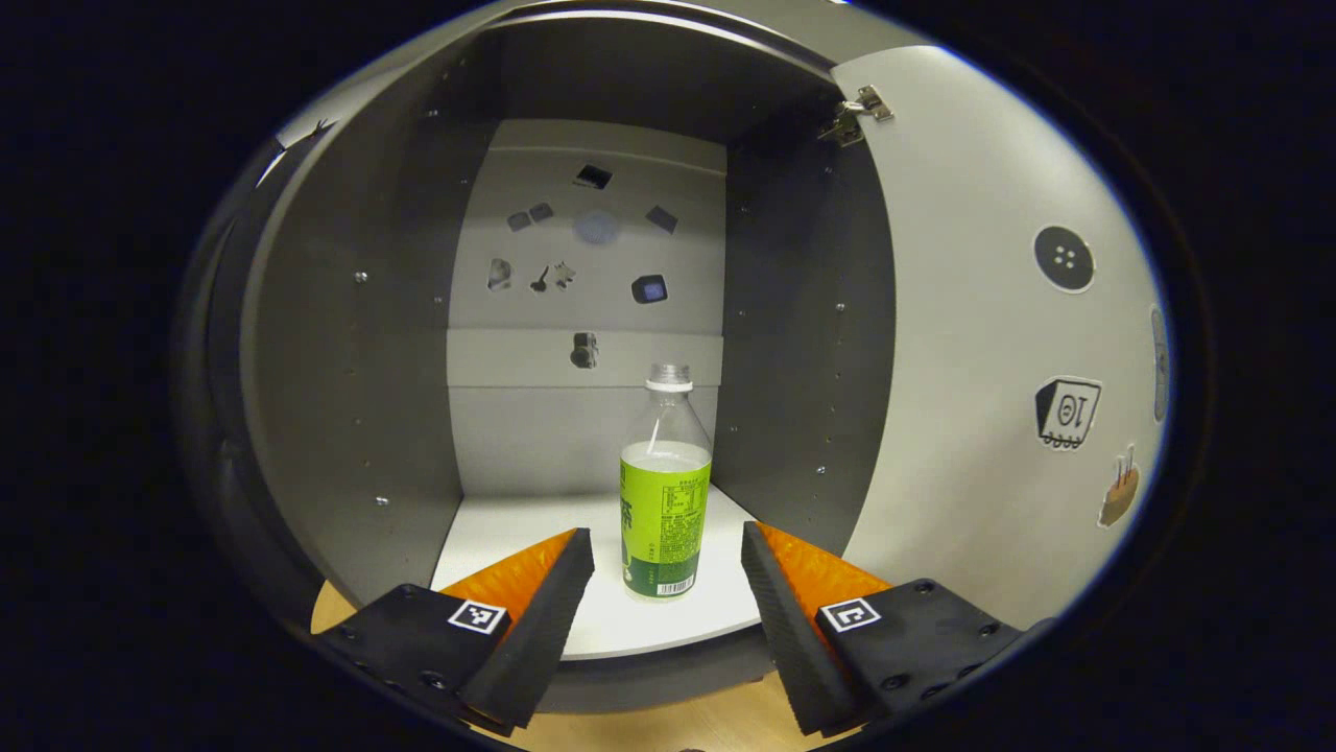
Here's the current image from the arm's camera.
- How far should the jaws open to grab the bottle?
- 57 mm
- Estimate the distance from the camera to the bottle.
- 202 mm
